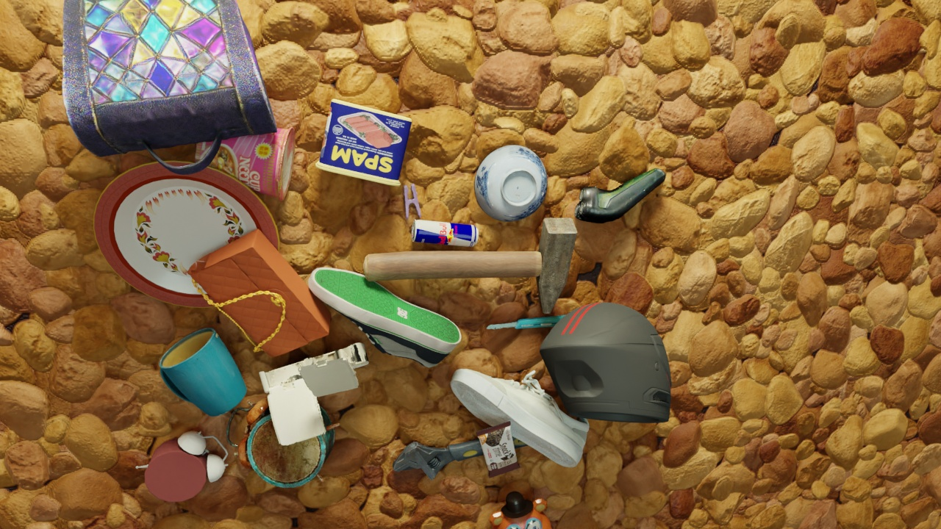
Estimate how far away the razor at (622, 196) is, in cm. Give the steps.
Opposite edges: (576, 206), (662, 182)
True size parallel to the image plane ≈ 13.6 cm
Size in pixels = √((662 - 576)² + (206 - 182)²) = 89 px
Focal length ≈ 670 px
Depth = focal length × true size / size in pixels = 670 × 13.6 / 89 = 102.4 cm
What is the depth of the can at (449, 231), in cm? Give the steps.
Opposite edges: (411, 229), (479, 236)
True size parallel to the image plane ≈ 9.9 cm
Size in pixels = √((479 - 411)² + (236 - 229)²) = 68 px
Depth = focal length × true size / size in pixels = 670 × 9.9 / 68 = 97.5 cm
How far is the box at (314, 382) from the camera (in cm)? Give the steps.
Opposite edges: (264, 391), (367, 359)
True size parallel to the image plane ≈ 14.5 cm
Size in pixels = √((367 - 264)² + (391 - 359)²) = 108 px
Depth = focal length × true size / size in pixels = 670 × 14.5 / 108 = 90.0 cm
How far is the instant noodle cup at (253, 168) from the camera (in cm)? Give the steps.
Opposite edges: (211, 164), (292, 164)
True size parallel to the image plane ≈ 10.5 cm
Size in pixels = 292 - 211 = 81 px
Depth = focal length × true size / size in pixels = 670 × 10.5 / 81 = 86.9 cm
